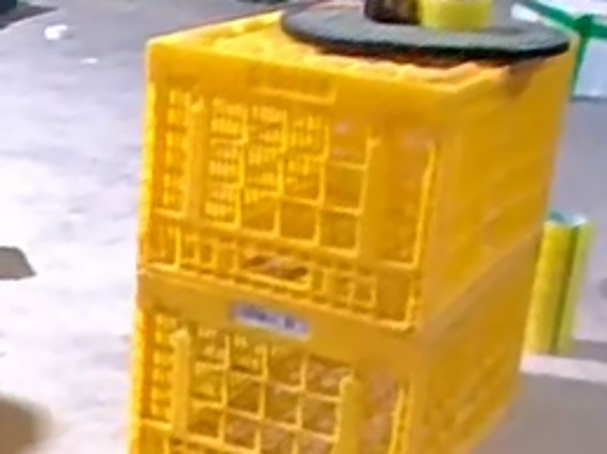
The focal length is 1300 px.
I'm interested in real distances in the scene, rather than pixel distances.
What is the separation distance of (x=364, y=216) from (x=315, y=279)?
0.111 metres

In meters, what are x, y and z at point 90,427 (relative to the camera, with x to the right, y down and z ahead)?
(-0.315, 0.296, 1.901)

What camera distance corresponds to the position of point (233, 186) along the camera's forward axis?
1652 mm

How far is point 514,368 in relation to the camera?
6.983ft

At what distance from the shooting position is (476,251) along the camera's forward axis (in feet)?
5.847

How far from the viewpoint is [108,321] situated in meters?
2.394

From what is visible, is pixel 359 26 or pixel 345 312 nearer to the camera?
pixel 345 312

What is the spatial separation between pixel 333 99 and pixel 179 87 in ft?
0.702

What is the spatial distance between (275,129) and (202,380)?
368 millimetres

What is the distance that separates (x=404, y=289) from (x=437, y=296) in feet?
0.644

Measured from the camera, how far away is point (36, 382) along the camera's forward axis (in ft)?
6.990

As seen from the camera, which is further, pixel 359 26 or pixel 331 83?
pixel 359 26

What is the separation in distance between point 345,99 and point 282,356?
357 millimetres

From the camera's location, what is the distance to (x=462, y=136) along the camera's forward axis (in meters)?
1.546

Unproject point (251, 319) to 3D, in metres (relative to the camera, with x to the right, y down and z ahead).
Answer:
(-0.067, 0.120, 1.682)

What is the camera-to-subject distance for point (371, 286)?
1.576m

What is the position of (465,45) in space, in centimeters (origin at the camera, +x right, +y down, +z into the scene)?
(21.7, -24.4, 179.6)

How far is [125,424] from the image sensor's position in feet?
6.272

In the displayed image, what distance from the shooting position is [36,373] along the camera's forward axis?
2142 millimetres

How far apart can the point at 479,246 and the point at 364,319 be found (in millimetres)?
271
